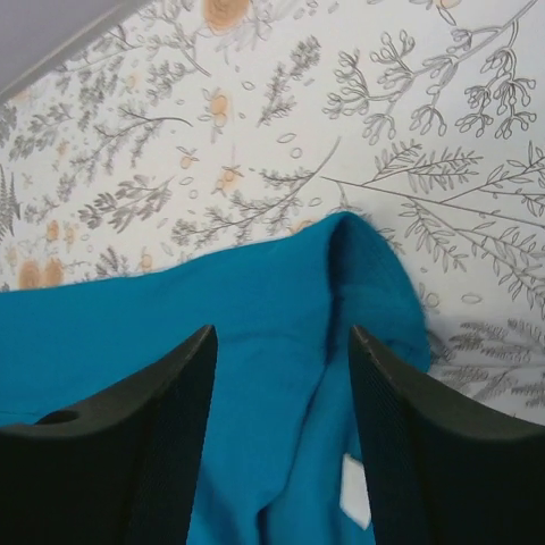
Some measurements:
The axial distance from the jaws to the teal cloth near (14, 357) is 12.3 cm.
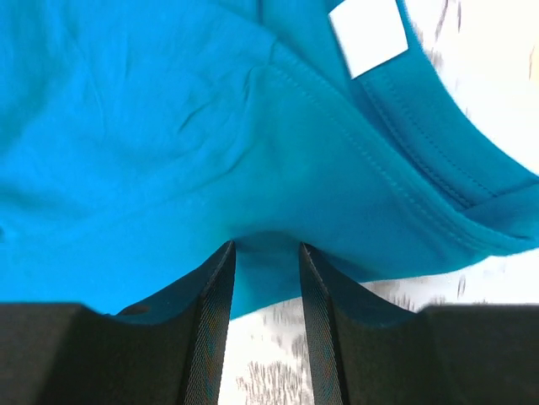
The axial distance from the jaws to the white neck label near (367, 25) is 4.7 cm.
